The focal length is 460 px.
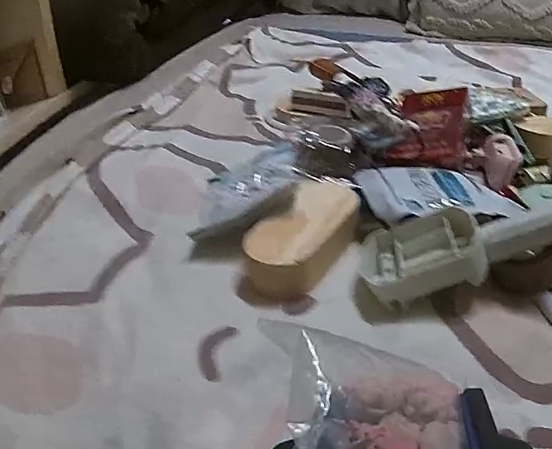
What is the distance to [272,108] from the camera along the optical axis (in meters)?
0.46

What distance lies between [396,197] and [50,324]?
205mm

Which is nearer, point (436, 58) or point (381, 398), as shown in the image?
point (381, 398)

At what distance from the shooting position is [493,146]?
31.4cm

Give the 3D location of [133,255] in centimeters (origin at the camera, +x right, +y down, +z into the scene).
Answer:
(-8.7, 1.6, 26.9)

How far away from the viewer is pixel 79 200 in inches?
12.36

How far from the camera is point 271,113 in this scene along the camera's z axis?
0.45 m

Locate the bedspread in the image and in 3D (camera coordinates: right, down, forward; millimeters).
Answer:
(102, 357), at (-87, 59, 206)

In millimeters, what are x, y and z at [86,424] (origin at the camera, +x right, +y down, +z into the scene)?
(-88, 81, 178)

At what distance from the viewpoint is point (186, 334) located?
0.705 feet

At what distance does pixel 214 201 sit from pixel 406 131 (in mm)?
133

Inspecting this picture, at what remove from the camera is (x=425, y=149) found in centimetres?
30.7

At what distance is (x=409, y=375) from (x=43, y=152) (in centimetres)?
49.8

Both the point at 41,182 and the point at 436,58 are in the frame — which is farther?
the point at 436,58

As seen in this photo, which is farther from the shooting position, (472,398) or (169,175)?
(169,175)

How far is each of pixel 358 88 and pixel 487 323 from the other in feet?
0.73

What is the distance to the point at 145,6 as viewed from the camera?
1.927ft

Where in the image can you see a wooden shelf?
(42, 9)

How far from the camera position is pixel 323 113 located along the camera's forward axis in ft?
1.32
